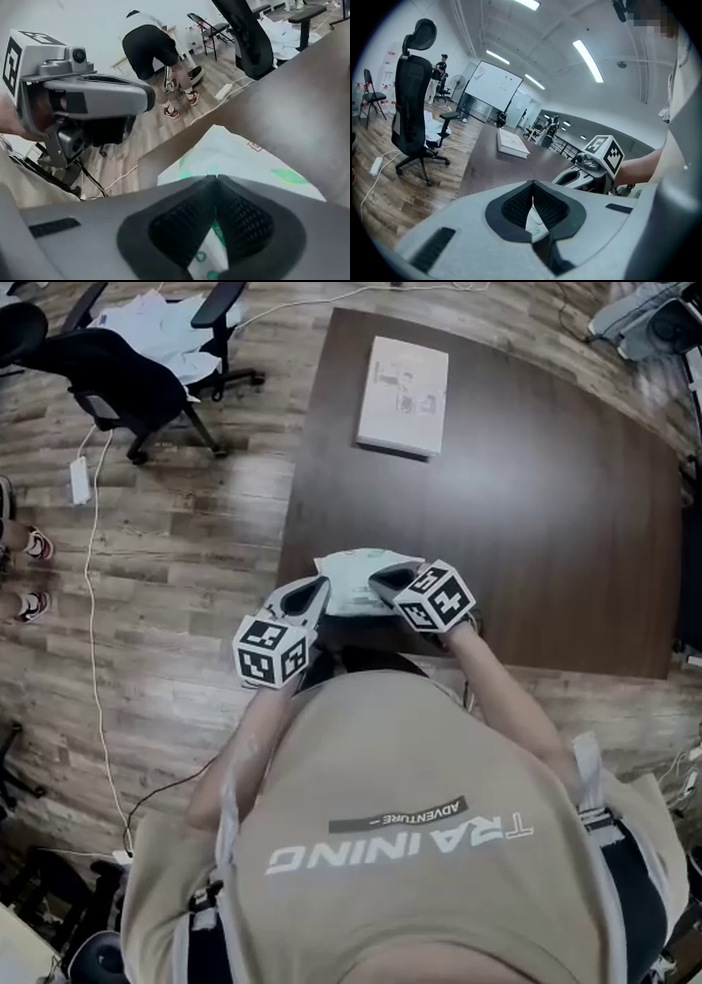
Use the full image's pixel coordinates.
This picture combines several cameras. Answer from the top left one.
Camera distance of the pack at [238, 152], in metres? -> The camera is 0.157 metres from the pack at [238, 152].
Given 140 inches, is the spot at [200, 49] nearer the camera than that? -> Yep.
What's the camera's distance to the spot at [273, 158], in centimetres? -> It's about 14.5 centimetres away.
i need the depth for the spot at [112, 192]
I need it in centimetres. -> It's 162.0 centimetres away.
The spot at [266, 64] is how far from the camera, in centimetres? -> Roughly 66.8 centimetres.
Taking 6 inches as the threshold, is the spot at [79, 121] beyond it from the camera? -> Yep.
